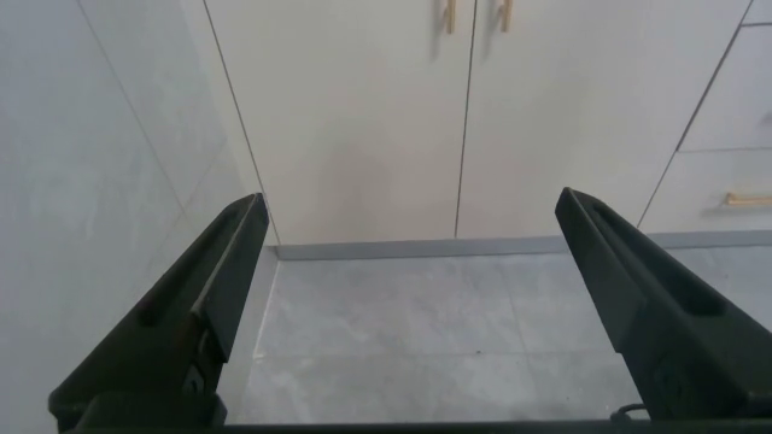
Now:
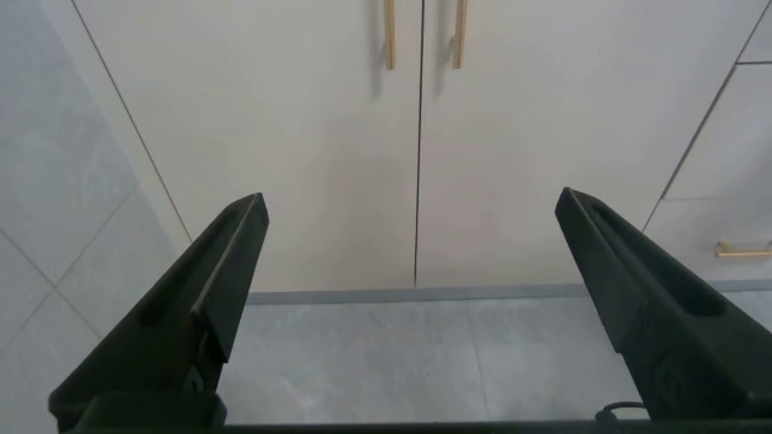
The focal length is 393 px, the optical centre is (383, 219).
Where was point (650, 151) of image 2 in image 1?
[666, 106]
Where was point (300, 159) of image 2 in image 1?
[367, 115]
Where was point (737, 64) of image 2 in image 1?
[741, 26]
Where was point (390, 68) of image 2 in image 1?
[449, 32]
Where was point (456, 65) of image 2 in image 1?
[504, 28]
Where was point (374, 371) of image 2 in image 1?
[420, 313]
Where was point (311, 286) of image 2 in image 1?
[364, 237]
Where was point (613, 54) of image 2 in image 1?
[634, 18]
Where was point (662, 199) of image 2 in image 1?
[677, 151]
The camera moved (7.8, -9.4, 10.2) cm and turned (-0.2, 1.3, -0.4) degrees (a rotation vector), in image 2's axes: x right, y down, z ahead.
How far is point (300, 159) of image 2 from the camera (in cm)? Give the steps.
Same point in image 1: (367, 115)
Lens distortion: small
Corrected for the turn = (367, 115) rotated by (0.2, -1.3, 0.4) degrees = (359, 113)
Disparity in x = 359 - 300 = 59 px
Pixels from centre = 359 - 383 = -24 px
Depth = (focal length · move right - pixels from centre · move ahead) / disparity = (393 · 7.8 - (-24) · 10.2) / 59 = (3065.4 - (-244.8)) / 59 = 3310.2 / 59 = 56.1 cm
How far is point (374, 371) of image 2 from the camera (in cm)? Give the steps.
Same point in image 1: (420, 313)
Lens distortion: small
Corrected for the turn = (420, 313) rotated by (0.2, -1.3, 0.4) degrees = (410, 312)
Disparity in y = 312 - 371 = -59 px
Pixels from centre = 312 - 219 = 93 px
Depth = (focal length · move down - pixels from centre · move ahead) / disparity = (393 · (-9.4) - 93 · 10.2) / (-59) = (-3694.2 - 948.6) / (-59) = -4642.8 / (-59) = 78.7 cm
